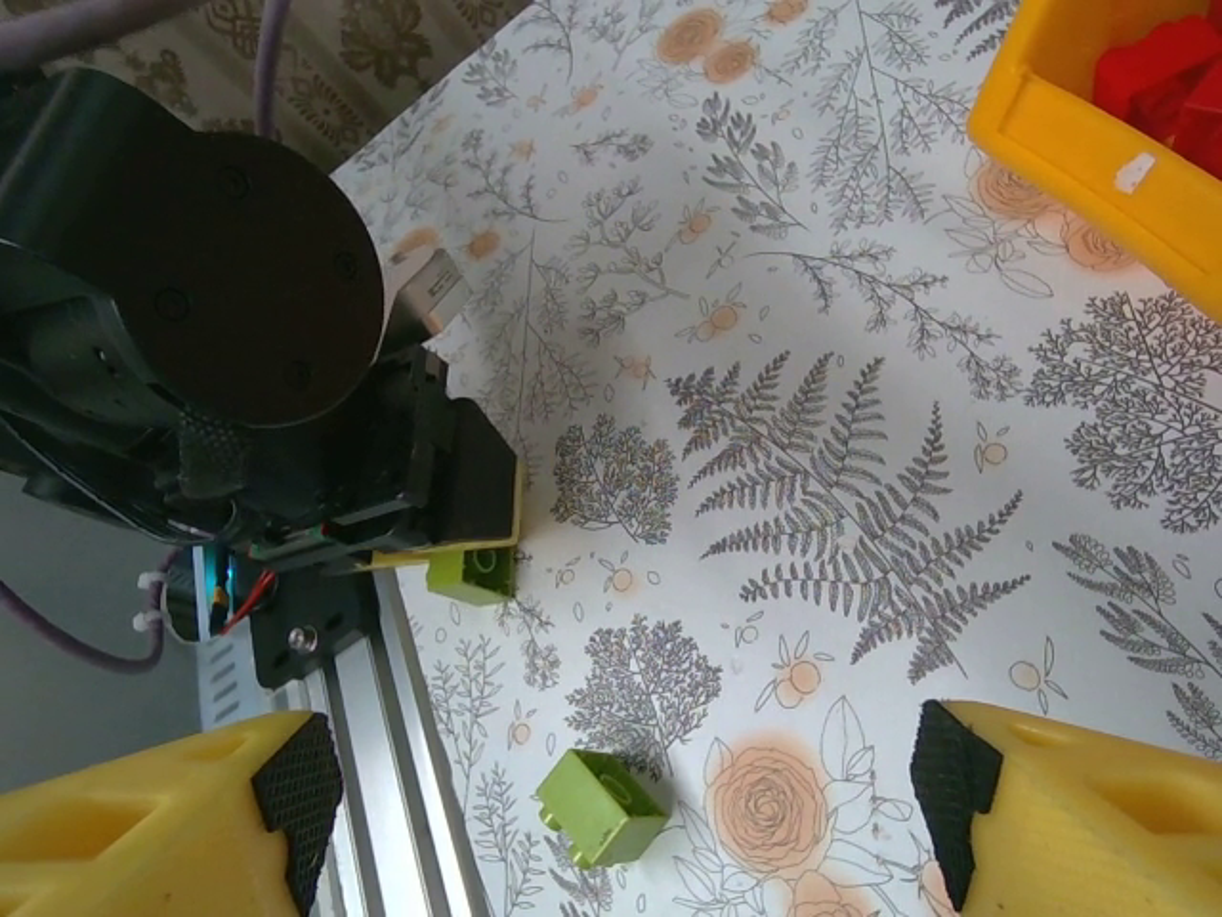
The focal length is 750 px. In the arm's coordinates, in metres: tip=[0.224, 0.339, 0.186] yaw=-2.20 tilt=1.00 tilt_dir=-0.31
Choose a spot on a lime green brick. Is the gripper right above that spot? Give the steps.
Lime green brick: pixel (592, 797)
Spot straight below the gripper: (865, 804)
Gap right in the image ≈ -0.080 m
Gap up in the image ≈ 0.004 m
Image right, in the arm's axes = (cos(yaw), sin(yaw)) = (cos(-2.20), sin(-2.20)) = (-0.589, -0.808)
Image up, in the arm's axes = (-sin(yaw), cos(yaw)) = (0.808, -0.589)
Move = gap right × image right + gap up × image up = -0.080 × (-0.589, -0.808) + 0.004 × (0.808, -0.589) = (0.050, 0.062) m
Goal = tip + move = (0.224, 0.339) + (0.050, 0.062) = (0.274, 0.401) m
Distance to move = √(0.050² + 0.062²) = 0.080 m
Lined up (within 0.02 m)? 0.080 ≥ 0.02, so no
